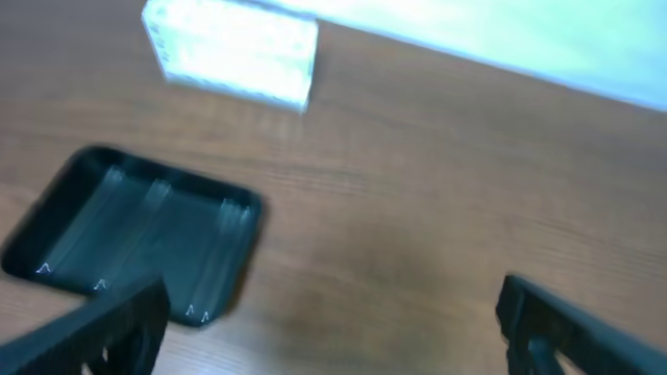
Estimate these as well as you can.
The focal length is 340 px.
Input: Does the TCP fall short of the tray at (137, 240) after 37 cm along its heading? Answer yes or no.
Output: No.
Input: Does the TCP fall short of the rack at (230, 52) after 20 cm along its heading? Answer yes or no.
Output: Yes.
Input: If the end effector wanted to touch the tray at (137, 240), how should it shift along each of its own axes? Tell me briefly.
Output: Go 19.3 cm left, 12.5 cm down and 19.1 cm forward.
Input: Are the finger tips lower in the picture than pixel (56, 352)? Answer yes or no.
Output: No.
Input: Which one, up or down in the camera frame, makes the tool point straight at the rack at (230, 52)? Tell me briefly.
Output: Direction: up.
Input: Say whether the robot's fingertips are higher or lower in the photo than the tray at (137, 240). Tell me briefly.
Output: The robot's fingertips are lower in the photo.
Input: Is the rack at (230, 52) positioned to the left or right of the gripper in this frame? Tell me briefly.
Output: I'd say left.
